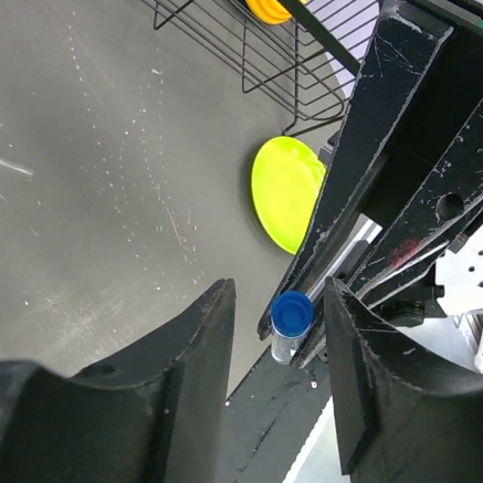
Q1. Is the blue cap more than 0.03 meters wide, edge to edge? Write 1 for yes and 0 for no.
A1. 0

